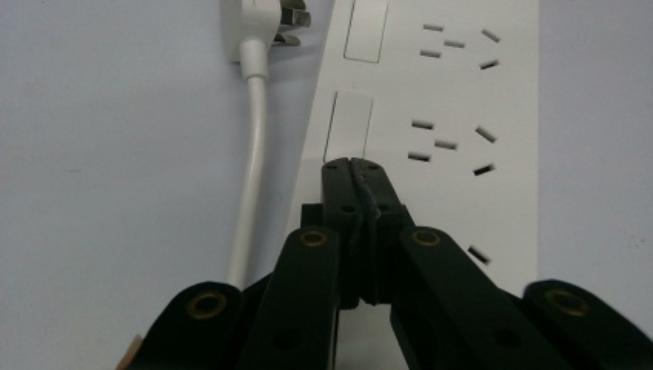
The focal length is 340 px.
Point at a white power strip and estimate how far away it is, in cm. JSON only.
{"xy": [455, 108], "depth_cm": 12.7}
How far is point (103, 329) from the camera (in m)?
0.13
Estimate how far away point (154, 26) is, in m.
0.17
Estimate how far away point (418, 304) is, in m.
0.07
